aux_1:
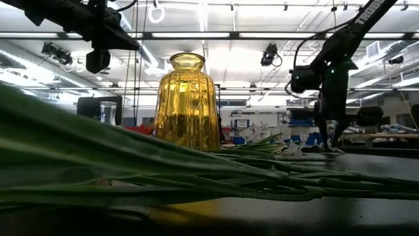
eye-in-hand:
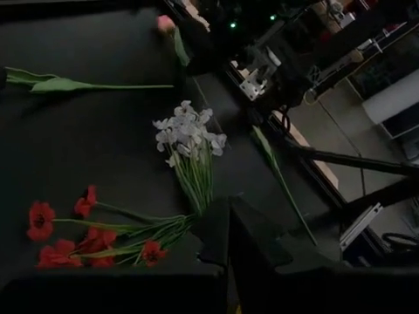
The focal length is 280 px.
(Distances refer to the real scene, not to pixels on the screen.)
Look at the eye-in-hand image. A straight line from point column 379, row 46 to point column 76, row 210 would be 489.2 cm long.
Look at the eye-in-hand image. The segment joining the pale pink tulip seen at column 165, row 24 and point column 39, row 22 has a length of 29.0 cm.
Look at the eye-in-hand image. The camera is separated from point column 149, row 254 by 32.1 cm.
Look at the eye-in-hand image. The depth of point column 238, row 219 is 8.3 cm.
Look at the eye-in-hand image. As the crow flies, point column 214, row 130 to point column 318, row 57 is 29.0 cm.
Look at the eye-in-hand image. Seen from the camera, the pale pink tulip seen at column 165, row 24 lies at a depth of 62.9 cm.
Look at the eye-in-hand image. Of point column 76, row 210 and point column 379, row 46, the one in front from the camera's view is point column 76, row 210.
